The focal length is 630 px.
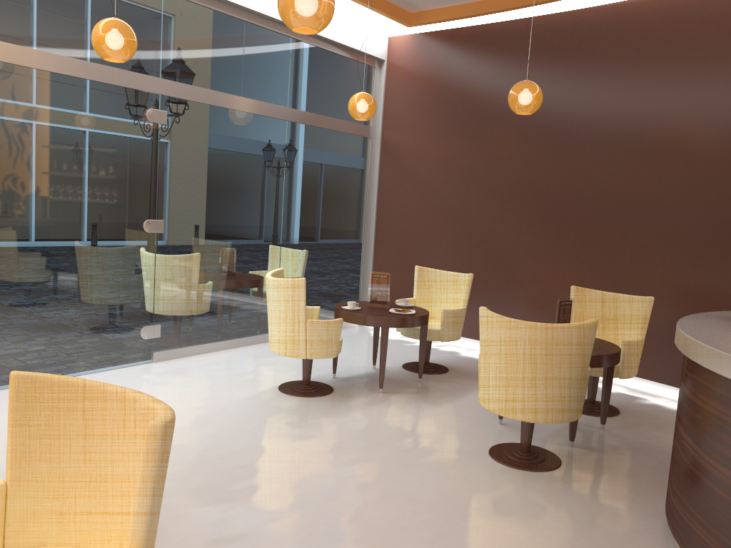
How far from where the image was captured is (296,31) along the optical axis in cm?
337

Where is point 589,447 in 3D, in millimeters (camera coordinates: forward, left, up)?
(4540, -1605, -1242)

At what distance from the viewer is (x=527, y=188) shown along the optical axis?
709cm

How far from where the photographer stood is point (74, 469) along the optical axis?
2047mm

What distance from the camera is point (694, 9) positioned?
5.79 m

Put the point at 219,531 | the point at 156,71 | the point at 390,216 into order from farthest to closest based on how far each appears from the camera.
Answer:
1. the point at 390,216
2. the point at 156,71
3. the point at 219,531

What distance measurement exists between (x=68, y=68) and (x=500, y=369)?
4079 mm

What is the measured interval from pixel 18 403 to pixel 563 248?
19.2ft

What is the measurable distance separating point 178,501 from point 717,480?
2.60 m

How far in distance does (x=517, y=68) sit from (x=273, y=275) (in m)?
3.79

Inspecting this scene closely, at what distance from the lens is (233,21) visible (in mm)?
6317

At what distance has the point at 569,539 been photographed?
3.21 metres

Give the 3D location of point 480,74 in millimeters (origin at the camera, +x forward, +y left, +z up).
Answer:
(7411, -1350, 2336)

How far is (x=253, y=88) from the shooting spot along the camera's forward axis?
662cm

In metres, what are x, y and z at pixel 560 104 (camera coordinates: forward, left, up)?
(6.79, -2.09, 1.82)

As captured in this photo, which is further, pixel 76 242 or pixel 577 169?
pixel 577 169

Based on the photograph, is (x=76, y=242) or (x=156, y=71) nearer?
(x=76, y=242)

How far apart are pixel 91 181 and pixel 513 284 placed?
14.9 feet

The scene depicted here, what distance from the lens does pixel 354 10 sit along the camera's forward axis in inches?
292

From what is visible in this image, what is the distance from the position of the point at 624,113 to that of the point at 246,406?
4600 millimetres

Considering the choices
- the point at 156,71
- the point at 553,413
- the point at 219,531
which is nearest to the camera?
the point at 219,531

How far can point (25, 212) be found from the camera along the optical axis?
16.2 ft
